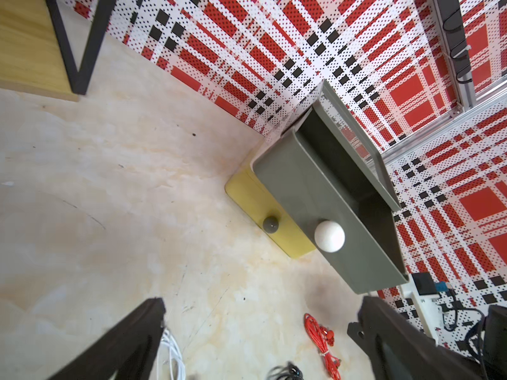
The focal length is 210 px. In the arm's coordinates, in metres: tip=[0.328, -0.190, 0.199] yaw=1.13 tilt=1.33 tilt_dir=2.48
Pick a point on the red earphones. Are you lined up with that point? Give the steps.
Red earphones: at (319, 332)
Spot straight below the gripper: (122, 361)
Offset right in the image: about 0.299 m
Offset up in the image: about 0.064 m
Image right, in the arm's axes = (cos(yaw), sin(yaw)) = (cos(1.13), sin(1.13)) = (0.427, 0.904)
Image up, in the arm's axes = (-sin(yaw), cos(yaw)) = (-0.904, 0.427)
Move = offset right * image right + offset up * image up = 0.299 * (0.427, 0.904) + 0.064 * (-0.904, 0.427) = (0.070, 0.298) m
New position = tip + move = (0.328, -0.190) + (0.070, 0.298) = (0.398, 0.108) m
Distance to move = sqrt(0.070^2 + 0.298^2) = 0.306 m
Lined up (within 0.02 m)? 0.306 >= 0.02, so no
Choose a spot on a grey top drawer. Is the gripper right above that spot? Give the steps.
Grey top drawer: at (316, 197)
Spot straight below the gripper: (122, 361)
Offset right in the image: about 0.075 m
Offset up in the image: about 0.109 m
Image right, in the arm's axes = (cos(yaw), sin(yaw)) = (cos(1.13), sin(1.13)) = (0.427, 0.904)
Image up, in the arm's axes = (-sin(yaw), cos(yaw)) = (-0.904, 0.427)
Move = offset right * image right + offset up * image up = 0.075 * (0.427, 0.904) + 0.109 * (-0.904, 0.427) = (-0.067, 0.114) m
New position = tip + move = (0.328, -0.190) + (-0.067, 0.114) = (0.261, -0.076) m
Distance to move = sqrt((-0.067)^2 + 0.114^2) = 0.132 m
Lined up (within 0.02 m)? 0.132 >= 0.02, so no
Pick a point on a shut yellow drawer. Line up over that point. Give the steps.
Shut yellow drawer: at (257, 203)
Spot straight below the gripper: (122, 361)
Offset right in the image: about 0.121 m
Offset up in the image: about 0.219 m
Image right, in the arm's axes = (cos(yaw), sin(yaw)) = (cos(1.13), sin(1.13)) = (0.427, 0.904)
Image up, in the arm's axes = (-sin(yaw), cos(yaw)) = (-0.904, 0.427)
Move = offset right * image right + offset up * image up = 0.121 * (0.427, 0.904) + 0.219 * (-0.904, 0.427) = (-0.146, 0.203) m
New position = tip + move = (0.328, -0.190) + (-0.146, 0.203) = (0.182, 0.013) m
Distance to move = sqrt((-0.146)^2 + 0.203^2) = 0.250 m
Lined up to begin with (within 0.02 m)? 0.250 >= 0.02, so no
